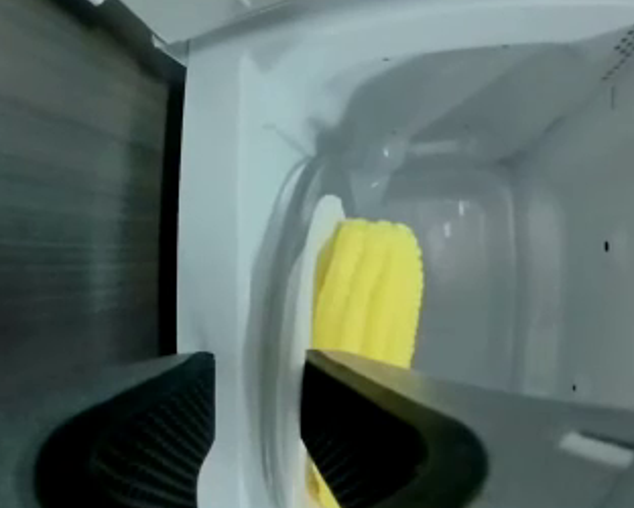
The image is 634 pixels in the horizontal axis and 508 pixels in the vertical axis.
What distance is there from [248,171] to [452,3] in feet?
0.314

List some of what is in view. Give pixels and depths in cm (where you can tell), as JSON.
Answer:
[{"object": "yellow corn cob", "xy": [370, 293], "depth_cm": 13.5}, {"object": "white round plate", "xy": [295, 395]}]

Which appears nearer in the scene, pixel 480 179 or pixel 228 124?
pixel 228 124

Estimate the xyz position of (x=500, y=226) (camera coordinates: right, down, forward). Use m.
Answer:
(0.194, -0.024, 0.308)

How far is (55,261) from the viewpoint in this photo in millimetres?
78

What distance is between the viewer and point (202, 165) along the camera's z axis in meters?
0.107

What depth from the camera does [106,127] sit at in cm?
9.2

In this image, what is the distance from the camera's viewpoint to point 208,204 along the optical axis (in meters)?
0.107

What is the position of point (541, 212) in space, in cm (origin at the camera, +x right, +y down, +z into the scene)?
(20.7, -3.2, 25.7)

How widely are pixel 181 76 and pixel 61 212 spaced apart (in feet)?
0.270

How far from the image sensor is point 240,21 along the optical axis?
9.2 cm

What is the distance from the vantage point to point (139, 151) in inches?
4.26

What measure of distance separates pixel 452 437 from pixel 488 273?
1.002 feet

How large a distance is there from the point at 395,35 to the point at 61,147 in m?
0.126

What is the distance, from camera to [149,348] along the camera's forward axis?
0.119m

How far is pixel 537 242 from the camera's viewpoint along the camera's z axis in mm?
267

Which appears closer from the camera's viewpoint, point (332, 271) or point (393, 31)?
point (393, 31)
